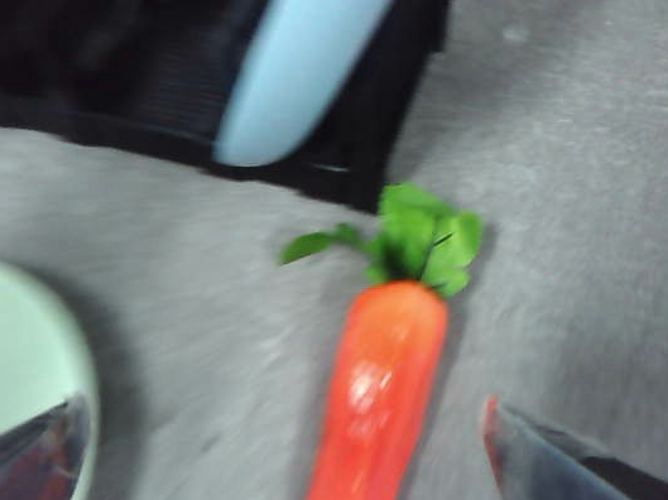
The carrot at (380,418): lateral and vertical shift needed to align the TCP? Answer: 3.2cm to the right and 3.8cm down in the gripper frame.
Approach-axis distance from fingertips to the carrot at (380,418), please. Answer: Approx. 5.5cm.
